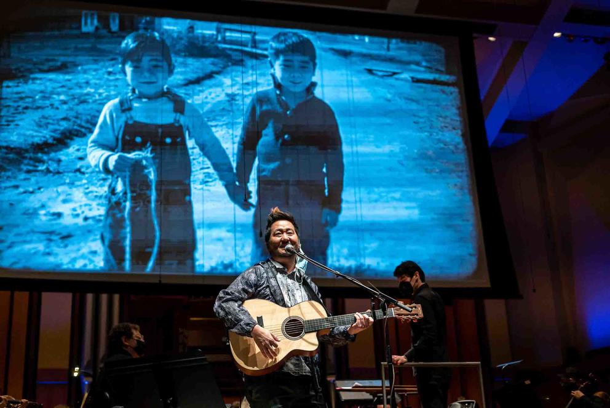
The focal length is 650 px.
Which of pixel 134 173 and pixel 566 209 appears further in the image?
pixel 566 209

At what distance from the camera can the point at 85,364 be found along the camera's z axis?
8.27 m

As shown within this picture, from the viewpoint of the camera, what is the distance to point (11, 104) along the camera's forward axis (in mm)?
7051

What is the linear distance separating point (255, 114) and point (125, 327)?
3312 millimetres

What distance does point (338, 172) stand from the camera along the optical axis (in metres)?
7.49

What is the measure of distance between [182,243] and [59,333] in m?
2.79

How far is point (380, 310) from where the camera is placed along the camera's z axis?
367 cm

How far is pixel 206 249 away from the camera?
693 cm

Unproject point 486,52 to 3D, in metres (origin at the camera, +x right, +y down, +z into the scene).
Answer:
(2.76, -2.30, 9.83)

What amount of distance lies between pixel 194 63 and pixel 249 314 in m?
4.81

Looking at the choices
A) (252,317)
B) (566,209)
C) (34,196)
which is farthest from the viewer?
(566,209)

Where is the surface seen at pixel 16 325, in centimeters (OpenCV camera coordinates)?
(-355, 149, 794)

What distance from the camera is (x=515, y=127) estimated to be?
11.0 m

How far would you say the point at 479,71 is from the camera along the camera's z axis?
10.1 meters

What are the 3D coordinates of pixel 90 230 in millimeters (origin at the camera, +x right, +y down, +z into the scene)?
(-2234, 275, 6711)

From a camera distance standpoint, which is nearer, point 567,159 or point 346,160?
point 346,160

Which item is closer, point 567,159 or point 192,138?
point 192,138

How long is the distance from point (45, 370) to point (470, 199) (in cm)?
576

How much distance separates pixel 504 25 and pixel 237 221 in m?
4.89

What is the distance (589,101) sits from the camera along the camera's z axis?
32.8 ft

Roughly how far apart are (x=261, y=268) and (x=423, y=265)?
3924mm

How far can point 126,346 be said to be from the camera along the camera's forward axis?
5020 mm

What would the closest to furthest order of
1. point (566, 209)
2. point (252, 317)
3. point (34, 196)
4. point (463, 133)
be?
1. point (252, 317)
2. point (34, 196)
3. point (463, 133)
4. point (566, 209)
